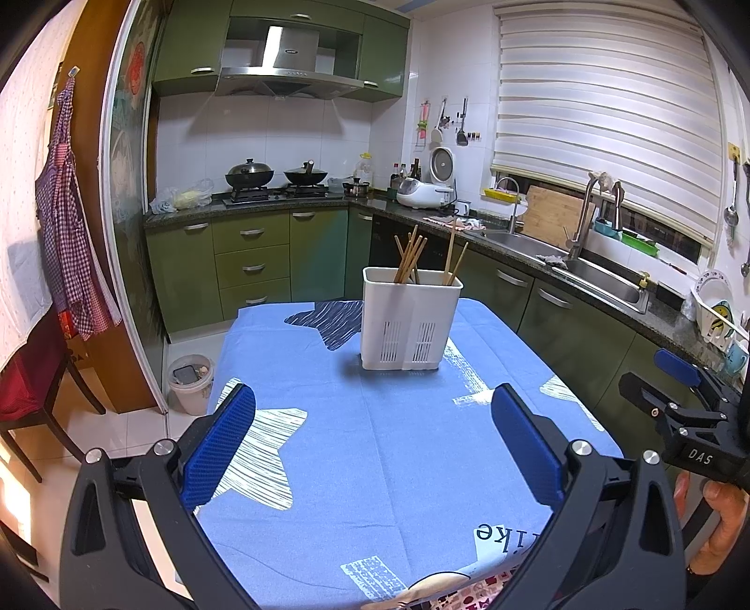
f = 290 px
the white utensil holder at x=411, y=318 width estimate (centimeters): 13.8
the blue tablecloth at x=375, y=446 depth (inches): 13.2
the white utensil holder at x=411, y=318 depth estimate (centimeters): 42.3
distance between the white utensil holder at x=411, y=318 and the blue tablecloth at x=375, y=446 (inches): 7.4
